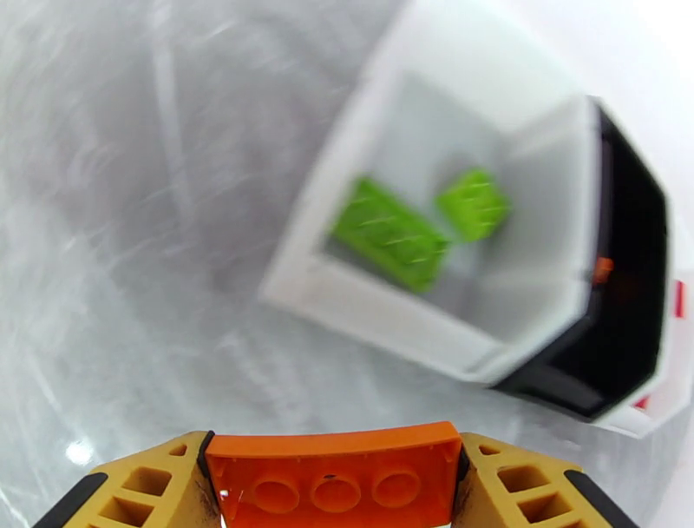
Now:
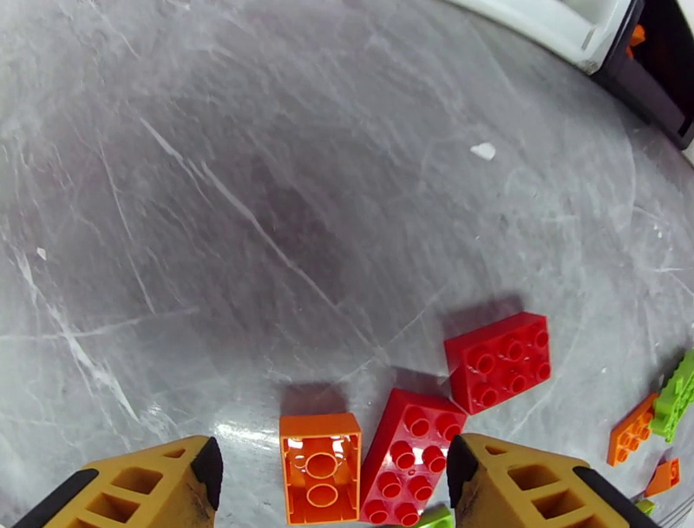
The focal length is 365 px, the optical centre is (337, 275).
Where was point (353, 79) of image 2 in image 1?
[198, 383]
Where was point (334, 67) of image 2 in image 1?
[183, 367]
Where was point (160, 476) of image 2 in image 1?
on the gripper
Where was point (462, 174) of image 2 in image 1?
hidden
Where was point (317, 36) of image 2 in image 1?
[174, 325]
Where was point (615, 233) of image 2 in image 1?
hidden
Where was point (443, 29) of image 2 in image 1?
[314, 324]
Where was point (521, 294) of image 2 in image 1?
out of view
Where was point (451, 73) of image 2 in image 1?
[302, 382]
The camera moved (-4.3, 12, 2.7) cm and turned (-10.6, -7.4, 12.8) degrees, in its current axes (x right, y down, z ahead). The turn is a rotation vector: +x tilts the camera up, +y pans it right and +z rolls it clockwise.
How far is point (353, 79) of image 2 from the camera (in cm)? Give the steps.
Match in image 1: (198, 383)
Lens distortion: too large to triangulate
Depth by eye ≈ 14.6 cm
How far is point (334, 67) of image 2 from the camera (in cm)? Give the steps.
Match in image 1: (183, 367)
Lens distortion: too large to triangulate
Depth by eye ≈ 14.5 cm
